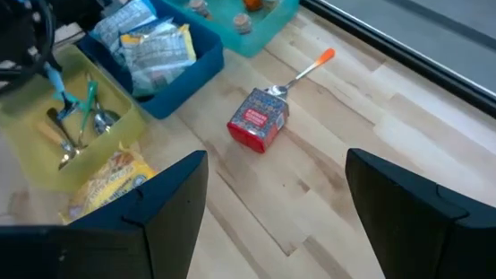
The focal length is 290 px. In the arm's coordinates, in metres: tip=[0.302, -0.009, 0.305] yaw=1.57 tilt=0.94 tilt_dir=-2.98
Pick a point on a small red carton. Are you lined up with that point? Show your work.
Small red carton: pixel (255, 123)
Going straight down, the gripper lands at: (318, 260)
Gap right in the image ≈ -0.072 m
Gap up in the image ≈ 0.183 m
Image right, in the arm's axes = (cos(yaw), sin(yaw)) = (cos(1.57), sin(1.57)) = (0.001, 1.000)
Image up, in the arm's axes = (-sin(yaw), cos(yaw)) = (-1.000, 0.001)
Move = gap right × image right + gap up × image up = -0.072 × (0.001, 1.000) + 0.183 × (-1.000, 0.001) = (-0.183, -0.072) m
Goal = tip + move = (0.302, -0.009) + (-0.183, -0.072) = (0.119, -0.081) m
Length of the move = √((-0.183)² + (-0.072)²) = 0.197 m
Lined up (within 0.02 m)? 0.197 ≥ 0.02, so no
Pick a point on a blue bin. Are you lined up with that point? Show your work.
Blue bin: pixel (160, 105)
Going straight down, the gripper lands at: (318, 260)
Gap right in the image ≈ -0.235 m
Gap up in the image ≈ 0.234 m
Image right, in the arm's axes = (cos(yaw), sin(yaw)) = (cos(1.57), sin(1.57)) = (0.001, 1.000)
Image up, in the arm's axes = (-sin(yaw), cos(yaw)) = (-1.000, 0.001)
Move = gap right × image right + gap up × image up = -0.235 × (0.001, 1.000) + 0.234 × (-1.000, 0.001) = (-0.234, -0.235) m
Goal = tip + move = (0.302, -0.009) + (-0.234, -0.235) = (0.068, -0.244) m
Length of the move = √((-0.234)² + (-0.235)²) = 0.332 m
Lined up (within 0.02 m)? 0.332 ≥ 0.02, so no
